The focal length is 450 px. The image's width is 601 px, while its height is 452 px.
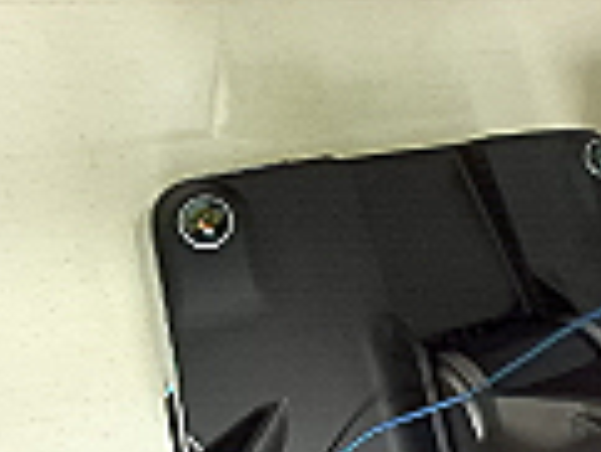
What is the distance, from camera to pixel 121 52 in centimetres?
78.6

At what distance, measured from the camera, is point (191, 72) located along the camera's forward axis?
2.637 feet

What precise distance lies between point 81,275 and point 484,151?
23.71 inches

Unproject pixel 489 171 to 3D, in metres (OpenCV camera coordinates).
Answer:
(0.243, -0.071, 0.560)

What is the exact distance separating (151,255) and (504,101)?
826 millimetres

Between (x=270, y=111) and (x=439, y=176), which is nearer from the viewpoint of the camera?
(x=439, y=176)

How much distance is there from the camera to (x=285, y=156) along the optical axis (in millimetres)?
809

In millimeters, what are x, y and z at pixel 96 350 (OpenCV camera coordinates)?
(-292, 180, 687)

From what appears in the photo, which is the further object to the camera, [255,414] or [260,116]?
[260,116]

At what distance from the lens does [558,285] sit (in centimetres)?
52.2

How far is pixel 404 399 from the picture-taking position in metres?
0.427

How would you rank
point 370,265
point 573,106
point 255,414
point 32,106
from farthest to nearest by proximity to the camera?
point 573,106
point 32,106
point 370,265
point 255,414

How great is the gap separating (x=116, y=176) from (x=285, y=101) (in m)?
0.313

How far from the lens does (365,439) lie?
16.52 inches

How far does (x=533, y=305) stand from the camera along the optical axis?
20.29 inches

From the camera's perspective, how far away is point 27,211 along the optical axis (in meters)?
0.713

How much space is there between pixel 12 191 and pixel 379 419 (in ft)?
2.044

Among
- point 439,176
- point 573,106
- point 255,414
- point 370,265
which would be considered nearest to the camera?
point 255,414

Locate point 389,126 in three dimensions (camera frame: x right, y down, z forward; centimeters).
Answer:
(17.6, -19.5, 87.3)

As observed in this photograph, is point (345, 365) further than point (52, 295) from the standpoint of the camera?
No

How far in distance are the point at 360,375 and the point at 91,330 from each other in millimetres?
439

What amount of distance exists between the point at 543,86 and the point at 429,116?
1.043 ft

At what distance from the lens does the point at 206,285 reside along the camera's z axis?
45.7 cm
